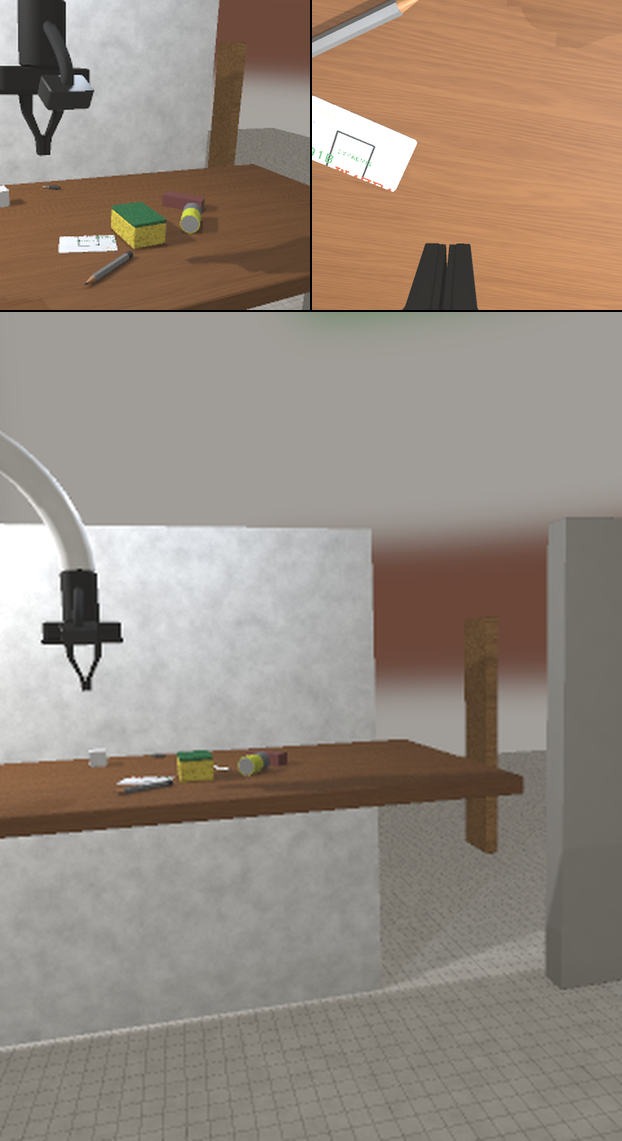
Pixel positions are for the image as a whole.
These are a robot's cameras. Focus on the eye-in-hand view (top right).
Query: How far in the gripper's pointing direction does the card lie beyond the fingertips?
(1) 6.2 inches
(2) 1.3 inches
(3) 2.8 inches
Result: 1
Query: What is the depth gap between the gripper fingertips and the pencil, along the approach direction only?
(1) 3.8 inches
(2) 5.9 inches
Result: 2
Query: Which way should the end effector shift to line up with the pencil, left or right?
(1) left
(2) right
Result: 1
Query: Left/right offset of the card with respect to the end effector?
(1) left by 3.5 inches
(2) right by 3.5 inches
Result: 1
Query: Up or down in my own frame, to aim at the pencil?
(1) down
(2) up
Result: 2
